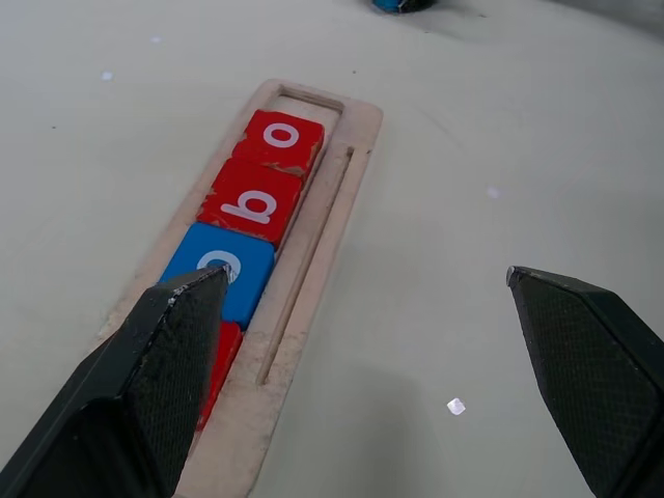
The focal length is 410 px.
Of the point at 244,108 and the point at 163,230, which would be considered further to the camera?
the point at 244,108

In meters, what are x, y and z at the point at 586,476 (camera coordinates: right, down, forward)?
(0.046, 0.040, 0.073)

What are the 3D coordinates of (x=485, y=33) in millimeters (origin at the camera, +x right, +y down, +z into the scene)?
(93, -134, 247)

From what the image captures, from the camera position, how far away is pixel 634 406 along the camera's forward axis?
0.199 ft

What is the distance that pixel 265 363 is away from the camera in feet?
0.42

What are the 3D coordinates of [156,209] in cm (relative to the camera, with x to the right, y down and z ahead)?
(-6.8, -1.7, 15.8)

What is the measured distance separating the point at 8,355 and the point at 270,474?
0.285 feet

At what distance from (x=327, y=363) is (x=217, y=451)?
41 millimetres

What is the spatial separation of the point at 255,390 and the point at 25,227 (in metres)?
0.10

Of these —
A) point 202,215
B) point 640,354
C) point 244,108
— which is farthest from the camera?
point 244,108

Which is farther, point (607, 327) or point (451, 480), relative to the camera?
point (451, 480)

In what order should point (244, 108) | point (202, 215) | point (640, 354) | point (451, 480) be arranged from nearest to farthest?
point (640, 354) < point (451, 480) < point (202, 215) < point (244, 108)

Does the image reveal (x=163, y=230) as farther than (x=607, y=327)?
Yes

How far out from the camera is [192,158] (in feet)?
0.57

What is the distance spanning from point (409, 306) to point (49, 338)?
0.12m

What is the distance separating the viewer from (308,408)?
0.412 ft

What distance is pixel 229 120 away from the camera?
188 mm

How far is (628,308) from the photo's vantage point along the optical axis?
71mm

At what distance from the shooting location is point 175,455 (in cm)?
7.1

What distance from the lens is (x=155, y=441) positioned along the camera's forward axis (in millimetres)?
64

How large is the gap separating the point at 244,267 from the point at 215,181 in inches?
1.52

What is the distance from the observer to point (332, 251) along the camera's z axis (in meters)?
0.15

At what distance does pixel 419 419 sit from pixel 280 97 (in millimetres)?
154
